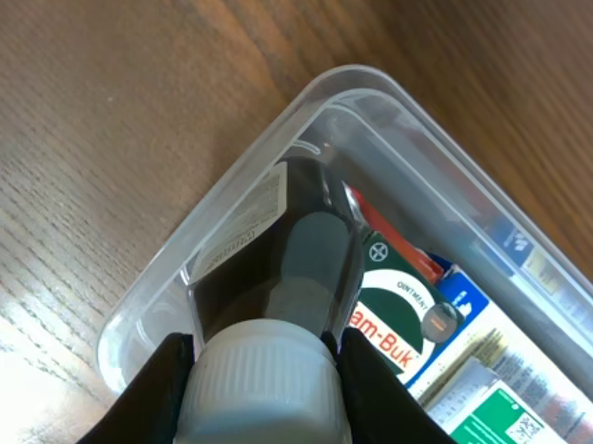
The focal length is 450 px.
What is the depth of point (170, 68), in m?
0.222
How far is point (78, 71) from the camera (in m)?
0.216
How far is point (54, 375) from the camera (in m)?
0.237
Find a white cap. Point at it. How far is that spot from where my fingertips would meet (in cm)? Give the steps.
Where the fingertips would meet: pixel (246, 356), depth ≈ 9.5 cm
White cap: pixel (264, 396), depth ≈ 6.8 cm
Ahead = object depth - fingertip depth = 6.8 - 9.5 = -2.7 cm
Right of the fingertips ≈ 0.3 cm
Down from the fingertips ≈ -0.4 cm
Straight-line distance = sqrt(ahead^2 + right^2 + down^2) = sqrt((-2.7)^2 + 0.3^2 + (-0.4)^2) = 2.7 cm
